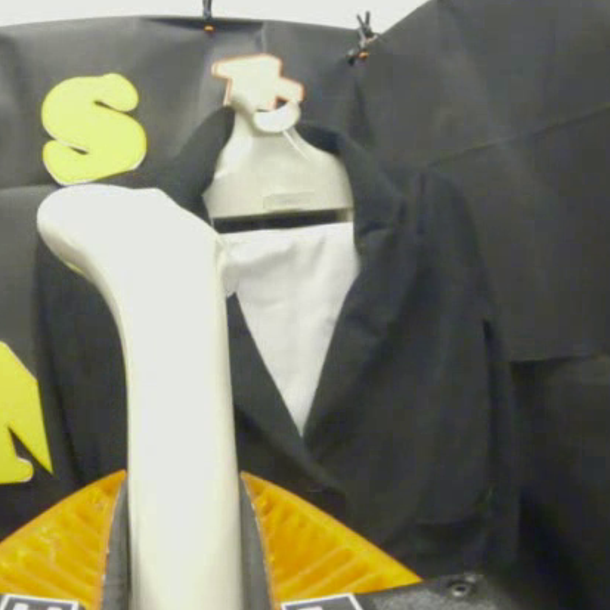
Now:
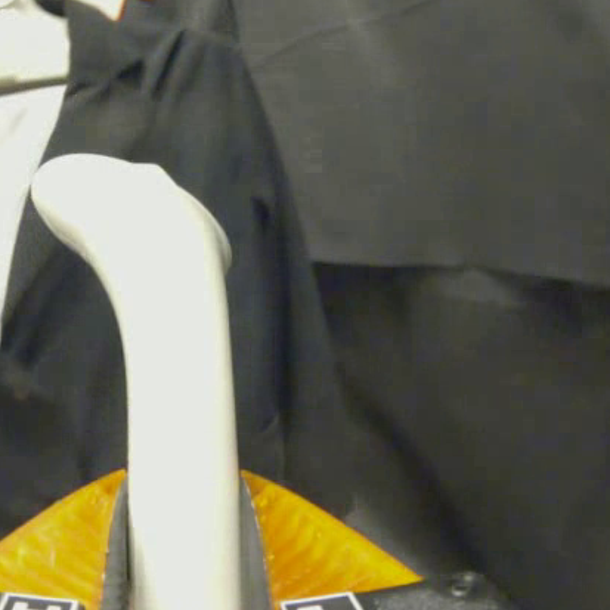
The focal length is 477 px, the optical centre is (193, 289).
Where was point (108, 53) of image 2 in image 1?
[386, 193]
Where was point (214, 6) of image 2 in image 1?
[350, 113]
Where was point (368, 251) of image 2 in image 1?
[517, 348]
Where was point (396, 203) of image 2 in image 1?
[542, 305]
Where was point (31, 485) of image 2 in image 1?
hidden
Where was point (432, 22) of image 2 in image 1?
[568, 144]
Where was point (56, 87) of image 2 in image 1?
[343, 220]
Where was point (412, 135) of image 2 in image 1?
[556, 246]
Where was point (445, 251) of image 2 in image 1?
[584, 345]
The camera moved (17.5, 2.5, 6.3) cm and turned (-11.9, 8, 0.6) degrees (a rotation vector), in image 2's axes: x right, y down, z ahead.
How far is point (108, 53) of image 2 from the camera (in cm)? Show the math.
Same point in image 1: (386, 193)
Lens distortion: too large to triangulate
Depth ≈ 30.7 cm
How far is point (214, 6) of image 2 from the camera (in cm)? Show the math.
Same point in image 1: (350, 113)
Lens distortion: too large to triangulate
Depth ≈ 85.3 cm
